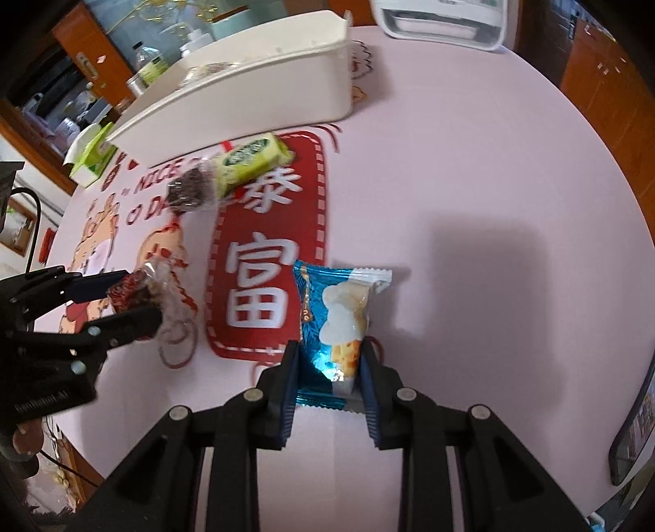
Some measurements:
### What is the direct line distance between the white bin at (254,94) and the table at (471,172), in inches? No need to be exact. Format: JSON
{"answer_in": 8}

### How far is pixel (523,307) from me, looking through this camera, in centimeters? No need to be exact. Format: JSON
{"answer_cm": 13}

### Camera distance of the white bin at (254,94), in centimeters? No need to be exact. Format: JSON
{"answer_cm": 17}

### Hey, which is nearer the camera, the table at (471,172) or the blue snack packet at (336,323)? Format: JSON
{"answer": "blue snack packet"}

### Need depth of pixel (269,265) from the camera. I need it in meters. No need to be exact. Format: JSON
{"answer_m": 0.17}

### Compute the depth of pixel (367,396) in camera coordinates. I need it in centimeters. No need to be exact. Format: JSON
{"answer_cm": 9}

